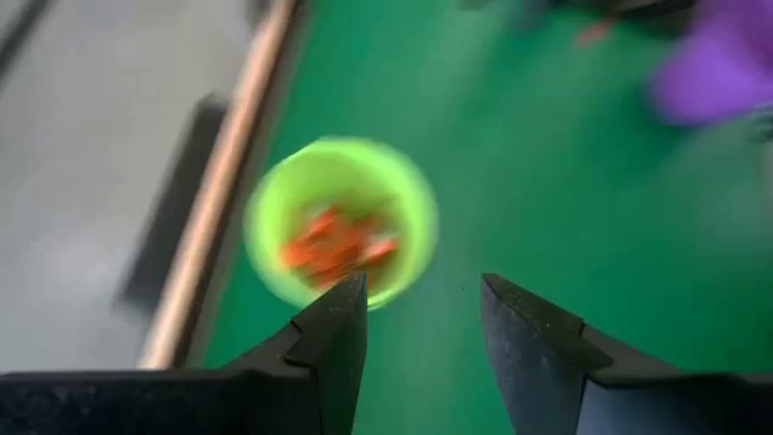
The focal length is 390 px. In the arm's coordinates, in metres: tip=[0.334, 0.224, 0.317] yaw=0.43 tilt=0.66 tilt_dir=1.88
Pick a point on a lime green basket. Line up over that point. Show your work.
Lime green basket: pixel (347, 168)
Going straight down, the gripper lands at: (372, 329)
Gap right in the picture ≈ -0.031 m
Gap up in the picture ≈ 0.156 m
Picture right, in the arm's axes = (cos(yaw), sin(yaw)) = (cos(0.43), sin(0.43)) = (0.909, 0.417)
Picture up, in the arm's axes = (-sin(yaw), cos(yaw)) = (-0.417, 0.909)
Move = gap right · picture right + gap up · picture up = -0.031 · (0.909, 0.417) + 0.156 · (-0.417, 0.909) = (-0.093, 0.129) m
New position = tip + move = (0.334, 0.224) + (-0.093, 0.129) = (0.241, 0.353) m
Length of the move = √((-0.093)² + 0.129²) = 0.159 m
Lined up already (within 0.02 m)? 0.159 ≥ 0.02, so no
